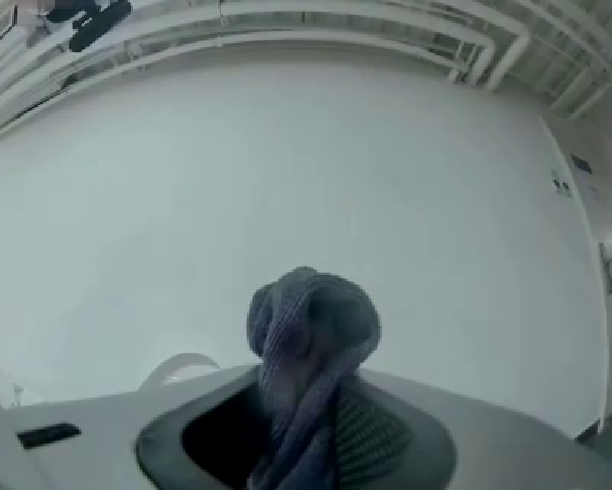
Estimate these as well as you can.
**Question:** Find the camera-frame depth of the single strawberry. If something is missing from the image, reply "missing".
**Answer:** missing

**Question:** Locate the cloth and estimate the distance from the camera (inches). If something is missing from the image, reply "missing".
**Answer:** [304, 371], 3.5 inches

